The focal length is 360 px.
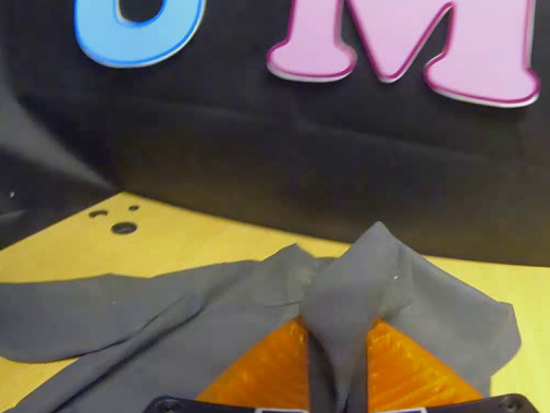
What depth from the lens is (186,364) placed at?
0.350 m

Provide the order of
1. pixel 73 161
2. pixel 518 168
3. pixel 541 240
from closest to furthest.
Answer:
1. pixel 518 168
2. pixel 541 240
3. pixel 73 161

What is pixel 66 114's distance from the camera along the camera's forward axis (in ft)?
2.276

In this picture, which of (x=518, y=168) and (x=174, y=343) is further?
(x=518, y=168)

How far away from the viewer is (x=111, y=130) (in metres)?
0.675

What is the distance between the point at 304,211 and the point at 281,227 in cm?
7.3

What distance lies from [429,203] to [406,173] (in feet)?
0.250

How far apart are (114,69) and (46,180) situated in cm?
40.8

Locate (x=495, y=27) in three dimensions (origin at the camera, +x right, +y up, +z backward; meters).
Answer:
(0.281, 0.261, -0.334)

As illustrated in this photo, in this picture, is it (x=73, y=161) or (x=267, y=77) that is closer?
(x=267, y=77)

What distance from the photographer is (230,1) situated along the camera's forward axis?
1.446 ft

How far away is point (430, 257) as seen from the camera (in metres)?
0.610

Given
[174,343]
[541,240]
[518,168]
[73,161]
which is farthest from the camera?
[73,161]

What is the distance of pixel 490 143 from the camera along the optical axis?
43.8cm

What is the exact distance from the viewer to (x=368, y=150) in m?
0.515

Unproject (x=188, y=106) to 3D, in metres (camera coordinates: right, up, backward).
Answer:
(-0.155, 0.191, -0.575)

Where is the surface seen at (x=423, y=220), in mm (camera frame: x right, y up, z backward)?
(255, -32, -570)

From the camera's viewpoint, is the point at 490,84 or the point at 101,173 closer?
the point at 490,84

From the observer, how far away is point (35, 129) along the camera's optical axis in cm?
73.6

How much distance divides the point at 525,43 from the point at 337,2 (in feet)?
0.879

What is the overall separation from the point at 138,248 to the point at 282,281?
284mm

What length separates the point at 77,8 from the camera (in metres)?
0.506

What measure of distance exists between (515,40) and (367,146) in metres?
0.286
